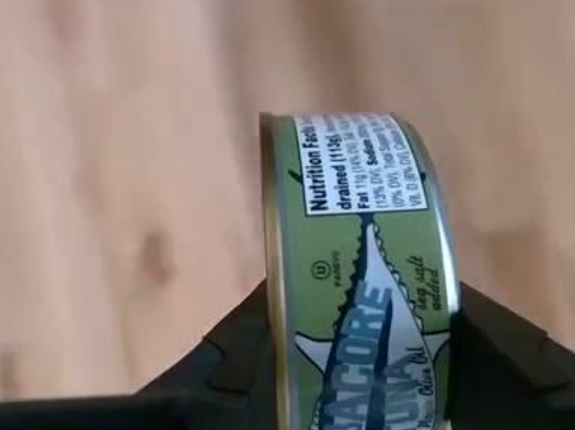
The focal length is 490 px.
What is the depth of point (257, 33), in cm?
30.8
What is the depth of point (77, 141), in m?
0.307
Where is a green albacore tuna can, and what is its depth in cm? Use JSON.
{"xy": [364, 290], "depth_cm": 8.2}
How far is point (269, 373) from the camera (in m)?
0.071
